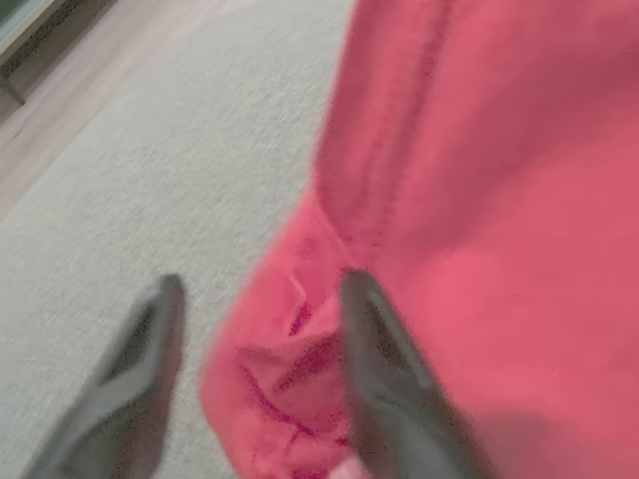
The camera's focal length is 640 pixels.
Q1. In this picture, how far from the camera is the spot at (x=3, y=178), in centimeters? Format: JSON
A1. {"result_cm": 152.1}

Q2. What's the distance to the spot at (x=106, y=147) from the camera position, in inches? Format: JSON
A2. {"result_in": 14.9}

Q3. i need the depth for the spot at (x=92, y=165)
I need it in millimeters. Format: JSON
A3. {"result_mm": 371}

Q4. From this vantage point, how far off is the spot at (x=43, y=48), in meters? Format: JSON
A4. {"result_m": 2.098}

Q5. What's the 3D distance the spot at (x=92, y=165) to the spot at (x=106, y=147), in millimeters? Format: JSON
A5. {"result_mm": 15}

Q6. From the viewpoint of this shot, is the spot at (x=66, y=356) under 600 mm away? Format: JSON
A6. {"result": true}

